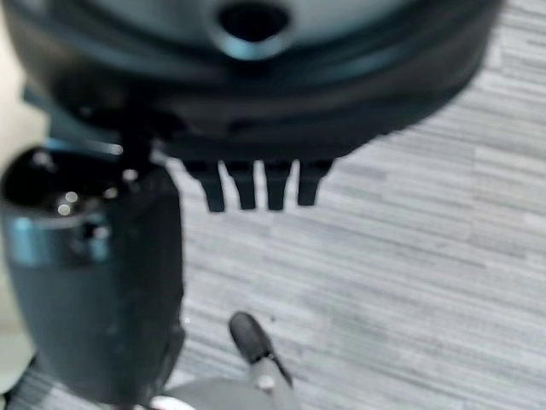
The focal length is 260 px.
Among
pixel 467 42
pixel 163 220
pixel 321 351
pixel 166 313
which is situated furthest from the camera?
pixel 321 351

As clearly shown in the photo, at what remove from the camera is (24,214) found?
78mm

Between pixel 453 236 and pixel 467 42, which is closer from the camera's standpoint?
pixel 467 42

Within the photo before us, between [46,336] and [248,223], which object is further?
[248,223]

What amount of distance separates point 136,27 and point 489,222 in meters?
0.83

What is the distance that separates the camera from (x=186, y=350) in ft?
1.92

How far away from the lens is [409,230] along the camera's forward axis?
65.1 cm

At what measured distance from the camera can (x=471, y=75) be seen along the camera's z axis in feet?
0.22

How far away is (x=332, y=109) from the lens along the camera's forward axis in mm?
57

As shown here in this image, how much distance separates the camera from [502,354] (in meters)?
0.54

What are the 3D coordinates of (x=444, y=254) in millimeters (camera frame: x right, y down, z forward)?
(418, 99, 623)

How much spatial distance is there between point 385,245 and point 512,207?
345 mm

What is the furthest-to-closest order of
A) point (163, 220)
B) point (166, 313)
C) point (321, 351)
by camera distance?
point (321, 351) > point (166, 313) > point (163, 220)

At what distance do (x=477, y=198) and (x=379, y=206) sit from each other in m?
0.25

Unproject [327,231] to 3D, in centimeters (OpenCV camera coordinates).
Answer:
(14.3, 4.5, 66.5)

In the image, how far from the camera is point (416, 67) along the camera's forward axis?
48 mm

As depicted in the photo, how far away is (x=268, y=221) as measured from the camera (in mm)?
686

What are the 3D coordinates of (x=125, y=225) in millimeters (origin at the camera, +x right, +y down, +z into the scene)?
(-40, 3, 70)

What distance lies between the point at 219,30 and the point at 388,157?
2.558 feet

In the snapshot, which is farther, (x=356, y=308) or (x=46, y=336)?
(x=356, y=308)

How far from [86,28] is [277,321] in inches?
24.46

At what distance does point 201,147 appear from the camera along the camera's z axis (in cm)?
7.5
